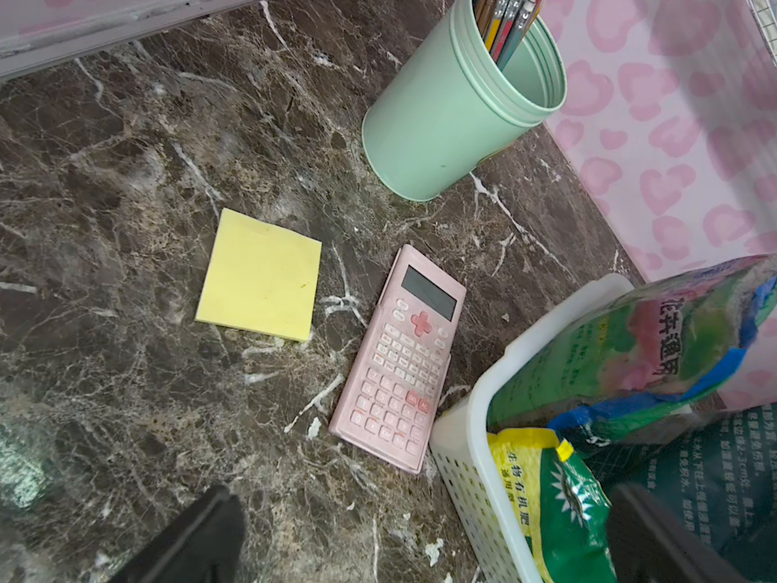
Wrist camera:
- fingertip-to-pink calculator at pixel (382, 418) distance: 23.5 cm
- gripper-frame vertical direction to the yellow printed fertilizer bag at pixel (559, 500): down
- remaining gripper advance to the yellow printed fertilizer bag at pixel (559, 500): 10.7 cm
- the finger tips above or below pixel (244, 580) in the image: above
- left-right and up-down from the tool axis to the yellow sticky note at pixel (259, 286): left by 11.7 cm, down by 6.1 cm
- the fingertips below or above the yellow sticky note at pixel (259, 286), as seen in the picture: below
